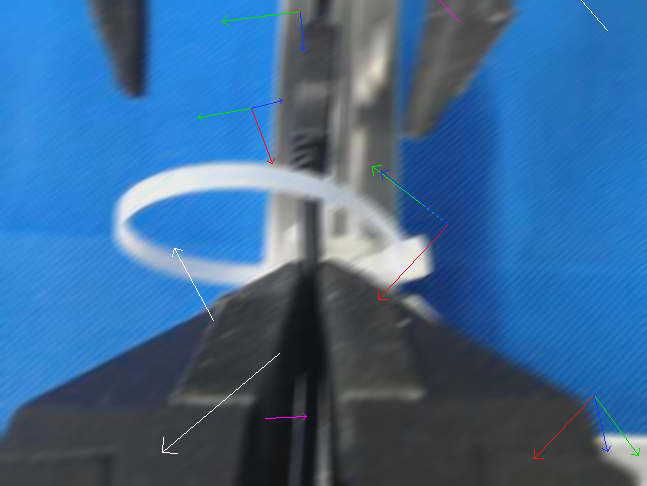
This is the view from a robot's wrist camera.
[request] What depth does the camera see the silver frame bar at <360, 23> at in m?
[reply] Approx. 0.234 m
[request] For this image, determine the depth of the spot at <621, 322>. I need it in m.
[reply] Approx. 0.226 m
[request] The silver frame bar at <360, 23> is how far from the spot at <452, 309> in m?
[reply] Approx. 0.075 m
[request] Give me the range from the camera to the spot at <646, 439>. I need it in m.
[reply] Approx. 0.187 m
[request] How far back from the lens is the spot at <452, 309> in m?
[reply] Approx. 0.226 m
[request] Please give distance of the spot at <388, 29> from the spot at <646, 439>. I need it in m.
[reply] Approx. 0.114 m
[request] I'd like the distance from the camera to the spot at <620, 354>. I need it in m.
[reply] Approx. 0.222 m
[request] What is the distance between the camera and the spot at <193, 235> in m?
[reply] Approx. 0.234 m
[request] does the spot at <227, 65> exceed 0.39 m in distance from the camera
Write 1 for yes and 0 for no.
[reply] 0
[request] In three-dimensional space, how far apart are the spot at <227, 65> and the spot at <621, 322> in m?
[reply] Approx. 0.124 m
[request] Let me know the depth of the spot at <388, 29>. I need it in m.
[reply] Approx. 0.234 m
